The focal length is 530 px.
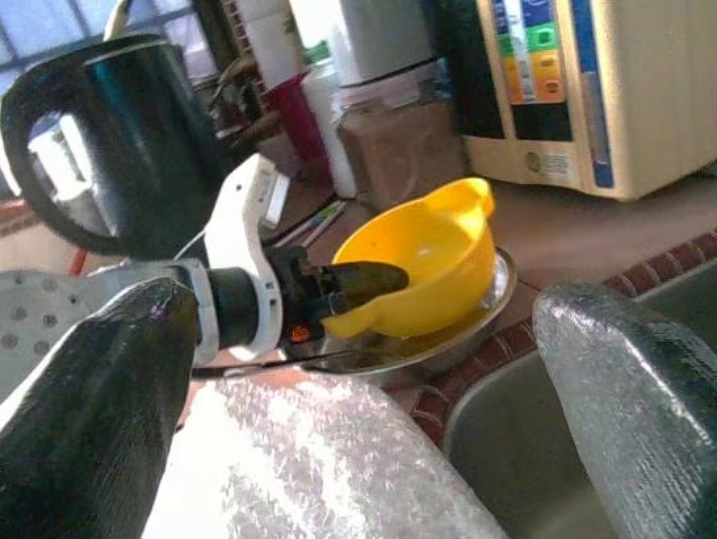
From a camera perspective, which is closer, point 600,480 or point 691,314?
point 600,480

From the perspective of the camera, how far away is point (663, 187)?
440mm

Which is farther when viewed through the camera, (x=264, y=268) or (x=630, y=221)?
(x=630, y=221)

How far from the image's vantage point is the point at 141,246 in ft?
1.78

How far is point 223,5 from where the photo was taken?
0.90 m

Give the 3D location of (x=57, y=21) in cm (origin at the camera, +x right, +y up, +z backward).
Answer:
(-54.8, 45.0, -94.5)

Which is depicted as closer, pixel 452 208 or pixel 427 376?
pixel 427 376

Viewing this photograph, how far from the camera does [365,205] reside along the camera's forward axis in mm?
661

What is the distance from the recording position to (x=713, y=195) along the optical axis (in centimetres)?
40.6

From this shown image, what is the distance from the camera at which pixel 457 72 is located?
1.730 ft

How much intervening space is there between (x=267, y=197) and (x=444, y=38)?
0.31 meters

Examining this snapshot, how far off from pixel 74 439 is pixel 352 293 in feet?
0.88

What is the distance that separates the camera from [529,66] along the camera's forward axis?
1.402 feet

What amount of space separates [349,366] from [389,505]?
0.11 m

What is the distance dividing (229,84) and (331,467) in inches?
25.07

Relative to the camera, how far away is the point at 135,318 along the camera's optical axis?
0.08 metres

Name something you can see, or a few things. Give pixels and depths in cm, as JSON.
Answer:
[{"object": "bubble wrap", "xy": [338, 496], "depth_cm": 21.6}]

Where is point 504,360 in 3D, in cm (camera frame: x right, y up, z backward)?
(8.9, -5.6, -32.3)
